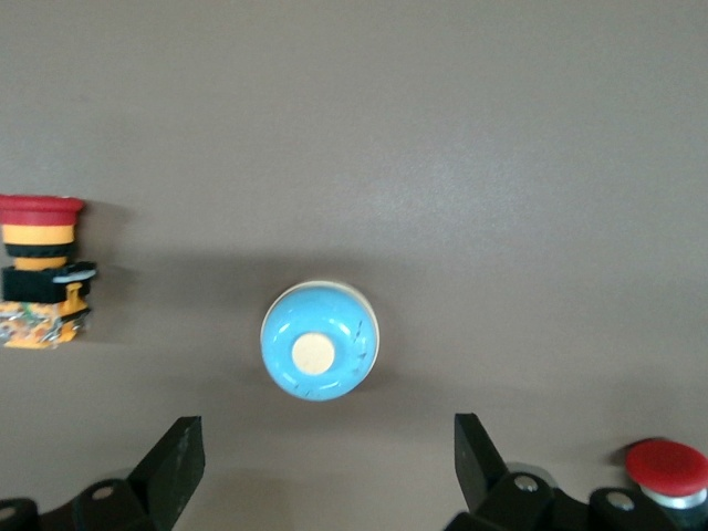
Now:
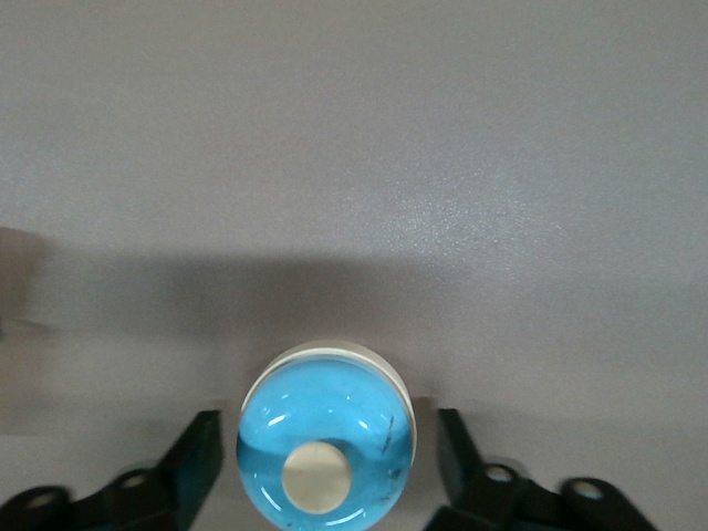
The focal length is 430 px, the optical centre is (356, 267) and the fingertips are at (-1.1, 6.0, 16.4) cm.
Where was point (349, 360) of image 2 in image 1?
[334, 288]
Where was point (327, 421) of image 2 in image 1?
[319, 322]
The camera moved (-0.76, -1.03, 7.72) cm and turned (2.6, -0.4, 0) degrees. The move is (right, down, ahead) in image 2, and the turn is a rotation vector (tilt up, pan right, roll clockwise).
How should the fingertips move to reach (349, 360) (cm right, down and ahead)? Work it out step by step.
Same point in image 1: (334, 288)
Lens distortion: small
Without the rotation = (334, 288) rotated by (-2.6, 0.4, 0) degrees = (337, 308)
Disparity in y = 308 - 360 = -52 px
Pixels from centre = 308 - 267 = 41 px
Depth = (focal length × move down - pixels from centre × move ahead) / disparity = (430 × (-1.03) - 41 × 7.72) / (-52) = (-442.9 - 316.52) / (-52) = -759.42 / (-52) = 14.6 cm
Right of the camera = (x - centre x) × depth / focal length = (349 - 356) × 14.6 / 430 = -0.2 cm
Down from the camera = (y - centre y) × depth / focal length = (360 - 267) × 14.6 / 430 = 3.2 cm
Offset = (right, down, depth) - fingertips = (-0.2, 3.2, 14.6) - (-1.1, 6.0, 16.4) = (0.9, -2.8, -1.8) cm
Would closing now pinch that exact spot? no
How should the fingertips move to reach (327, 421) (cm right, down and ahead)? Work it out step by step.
Same point in image 1: (319, 322)
Lens distortion: small
Without the rotation = (319, 322) rotated by (-2.6, 0.4, 0) degrees = (322, 342)
Disparity in y = 342 - 421 = -79 px
Pixels from centre = 342 - 267 = 75 px
Depth = (focal length × move down - pixels from centre × move ahead) / disparity = (430 × (-1.03) - 75 × 7.72) / (-79) = (-442.9 - 579) / (-79) = -1021.9 / (-79) = 12.9 cm
Right of the camera = (x - centre x) × depth / focal length = (327 - 356) × 12.9 / 430 = -0.9 cm
Down from the camera = (y - centre y) × depth / focal length = (421 - 267) × 12.9 / 430 = 4.6 cm
Offset = (right, down, depth) - fingertips = (-0.9, 4.6, 12.9) - (-1.1, 6.0, 16.4) = (0.2, -1.4, -3.5) cm
Would closing now pinch that exact spot? maybe
